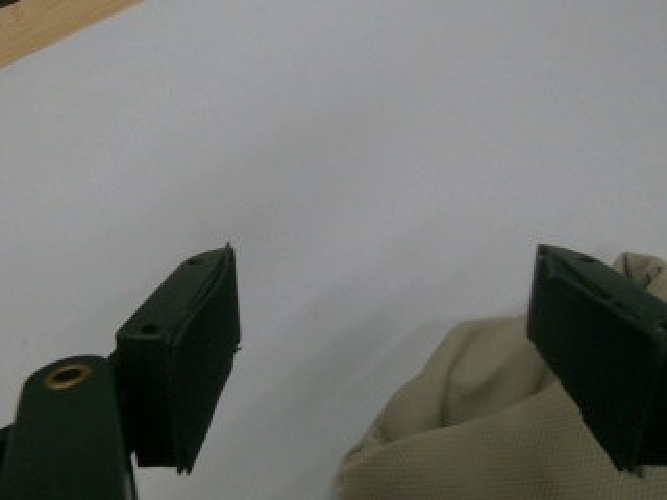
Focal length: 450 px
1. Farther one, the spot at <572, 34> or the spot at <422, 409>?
spot at <572, 34>
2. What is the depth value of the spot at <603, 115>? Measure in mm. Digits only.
202
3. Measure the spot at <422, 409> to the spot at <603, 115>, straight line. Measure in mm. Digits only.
157
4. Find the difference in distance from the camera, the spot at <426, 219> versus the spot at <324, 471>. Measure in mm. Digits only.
41
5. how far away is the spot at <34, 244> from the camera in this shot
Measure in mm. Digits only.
185
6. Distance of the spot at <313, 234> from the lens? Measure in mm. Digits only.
181
